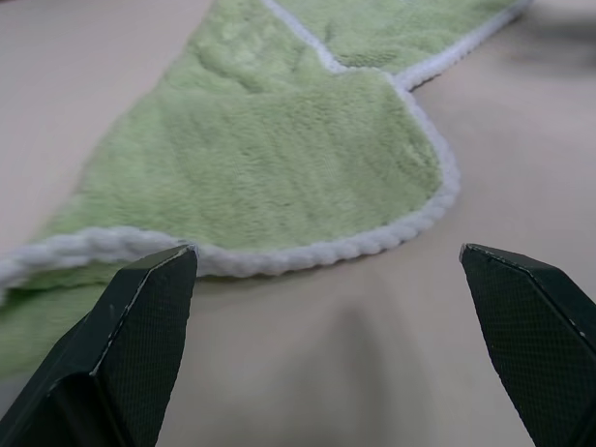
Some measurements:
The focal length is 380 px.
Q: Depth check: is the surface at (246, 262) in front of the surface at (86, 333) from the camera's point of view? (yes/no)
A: no
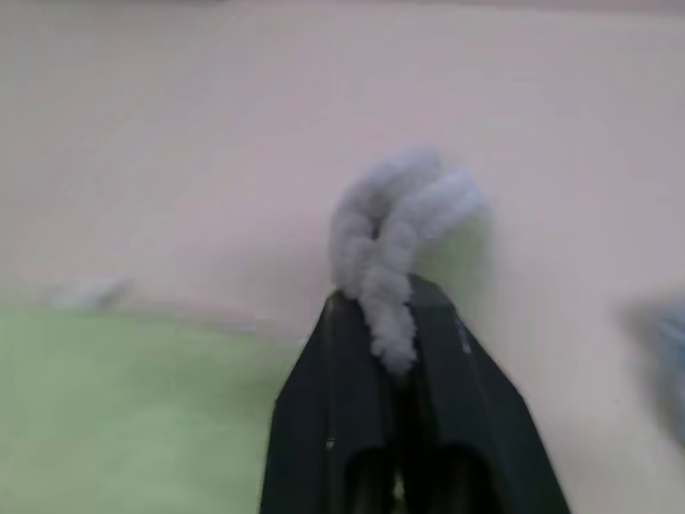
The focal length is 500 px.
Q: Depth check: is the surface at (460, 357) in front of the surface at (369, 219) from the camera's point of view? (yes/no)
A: yes
